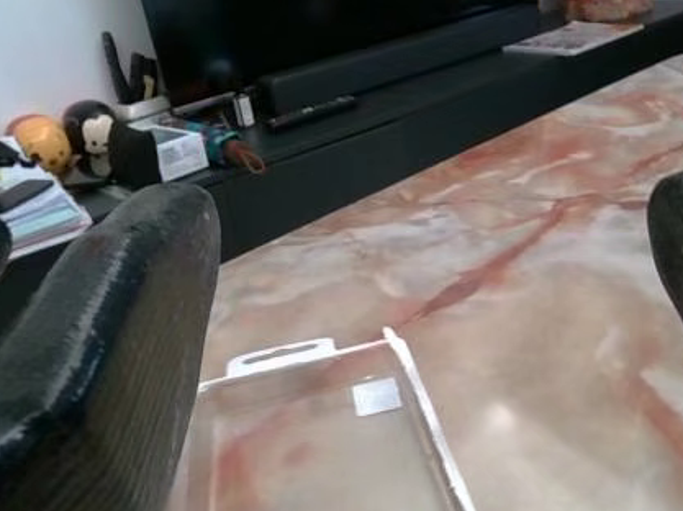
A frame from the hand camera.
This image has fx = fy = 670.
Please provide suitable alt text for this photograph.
A clear plastic container with white edges rests on a glossy marbled surface, between dark gripper fingers and near a black television stand.
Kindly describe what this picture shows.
The picture shows a glossy, reddish-brown and cream marbled surface with a transparent, white-edged plastic container on it, dark gripper fingers at the sides, and a black unit behind holding a screen, a soundbar, a remote control and assorted small items.
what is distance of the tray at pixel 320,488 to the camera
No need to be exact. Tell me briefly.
24 cm.
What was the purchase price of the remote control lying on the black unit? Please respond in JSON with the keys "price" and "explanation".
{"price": null, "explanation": "The purchase price of the remote control cannot be determined from the photograph."}
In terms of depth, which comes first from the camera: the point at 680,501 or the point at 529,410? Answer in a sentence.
The point at 680,501 is nearer the lens.
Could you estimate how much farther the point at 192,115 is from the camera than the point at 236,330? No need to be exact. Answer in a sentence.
That's about 88 cm.
